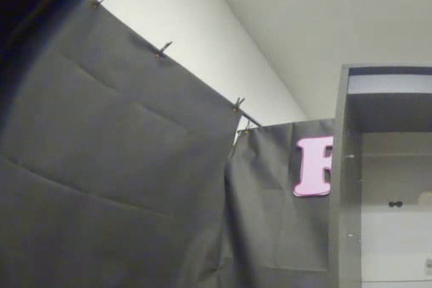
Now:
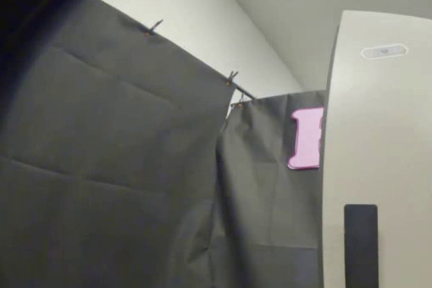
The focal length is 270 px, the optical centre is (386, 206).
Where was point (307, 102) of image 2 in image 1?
[312, 130]
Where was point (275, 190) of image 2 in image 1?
[281, 215]
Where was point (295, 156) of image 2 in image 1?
[300, 183]
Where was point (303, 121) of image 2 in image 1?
[308, 150]
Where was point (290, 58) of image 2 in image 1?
[295, 87]
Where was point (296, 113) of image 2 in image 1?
[301, 142]
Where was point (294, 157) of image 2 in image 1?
[299, 184]
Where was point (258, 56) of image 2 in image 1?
[264, 84]
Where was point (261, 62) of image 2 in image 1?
[267, 90]
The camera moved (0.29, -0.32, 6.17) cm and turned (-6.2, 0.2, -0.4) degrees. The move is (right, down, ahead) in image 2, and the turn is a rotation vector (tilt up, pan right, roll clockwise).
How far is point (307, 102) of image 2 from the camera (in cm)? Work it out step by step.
In image 1: (312, 130)
Lens distortion: too large to triangulate
Depth by eye: about 123.7 cm
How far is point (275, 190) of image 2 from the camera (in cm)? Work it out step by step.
In image 1: (281, 215)
Lens distortion: too large to triangulate
Depth by eye: about 108.3 cm
